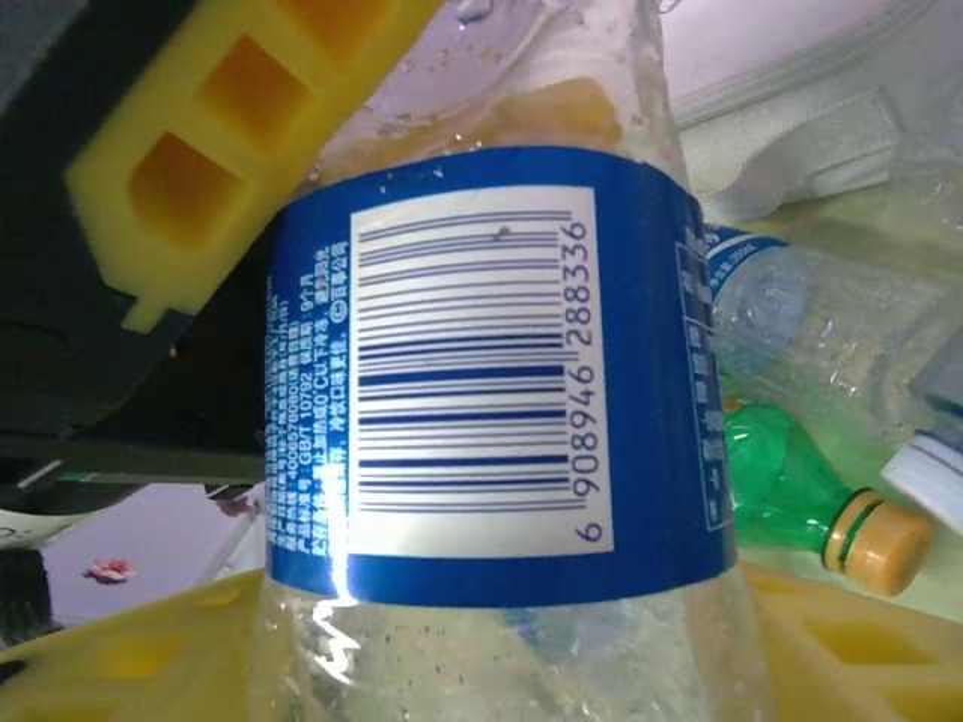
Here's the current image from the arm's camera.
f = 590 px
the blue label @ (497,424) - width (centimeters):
5.5
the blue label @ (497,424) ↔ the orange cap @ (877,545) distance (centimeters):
18.3
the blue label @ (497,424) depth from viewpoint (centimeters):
5.8
